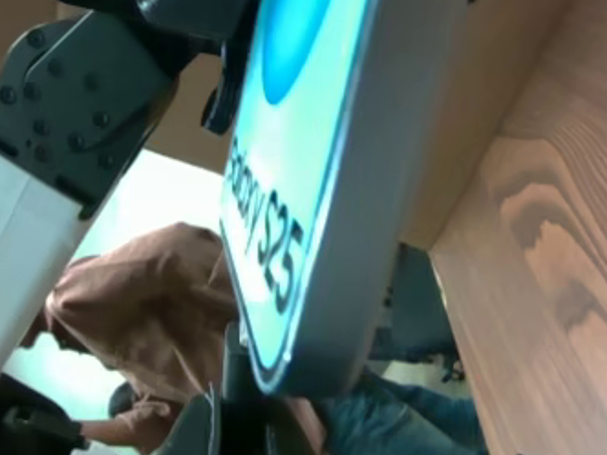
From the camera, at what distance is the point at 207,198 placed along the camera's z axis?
269.2cm

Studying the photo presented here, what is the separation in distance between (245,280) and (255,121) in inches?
0.94

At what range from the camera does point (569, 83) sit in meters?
0.652

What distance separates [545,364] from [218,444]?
530 millimetres

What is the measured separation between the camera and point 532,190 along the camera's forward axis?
65.6 centimetres

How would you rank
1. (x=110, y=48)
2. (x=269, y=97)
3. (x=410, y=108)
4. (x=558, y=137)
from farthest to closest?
(x=558, y=137) → (x=110, y=48) → (x=269, y=97) → (x=410, y=108)

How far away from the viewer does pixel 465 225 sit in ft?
2.617

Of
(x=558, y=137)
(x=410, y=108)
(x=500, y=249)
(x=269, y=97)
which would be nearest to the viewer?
(x=410, y=108)

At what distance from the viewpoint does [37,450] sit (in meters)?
0.320

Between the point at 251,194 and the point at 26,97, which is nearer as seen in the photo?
the point at 251,194

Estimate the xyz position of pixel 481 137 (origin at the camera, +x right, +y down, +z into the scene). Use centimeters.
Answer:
(23.0, -11.7, 79.6)

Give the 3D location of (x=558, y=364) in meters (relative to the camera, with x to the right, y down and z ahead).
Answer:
(0.215, 0.116, 0.532)

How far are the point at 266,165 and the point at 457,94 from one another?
0.741 m

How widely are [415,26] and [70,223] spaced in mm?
228

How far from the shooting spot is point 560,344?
0.537 m

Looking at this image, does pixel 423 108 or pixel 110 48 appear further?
pixel 110 48

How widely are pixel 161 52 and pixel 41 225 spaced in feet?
0.300

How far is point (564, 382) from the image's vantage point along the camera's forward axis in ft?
1.697

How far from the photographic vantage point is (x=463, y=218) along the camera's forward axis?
80.3 centimetres

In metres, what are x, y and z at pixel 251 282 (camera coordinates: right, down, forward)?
(-0.006, 0.007, 0.072)

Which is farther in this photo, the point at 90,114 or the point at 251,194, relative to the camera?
the point at 90,114

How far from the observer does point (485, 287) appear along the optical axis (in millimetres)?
694

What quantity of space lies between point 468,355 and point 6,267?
21.66 inches
